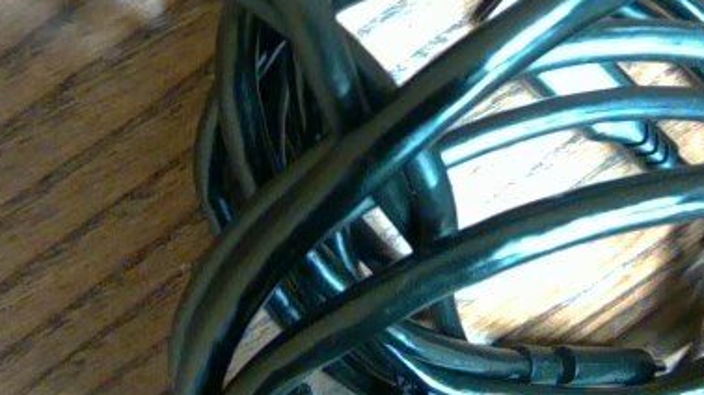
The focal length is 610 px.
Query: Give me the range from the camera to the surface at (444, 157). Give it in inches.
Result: 2.8
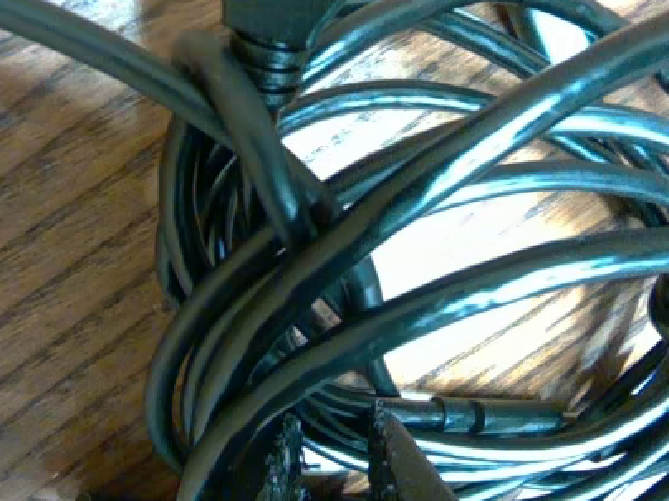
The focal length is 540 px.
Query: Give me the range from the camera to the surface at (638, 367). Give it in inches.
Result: 4.7
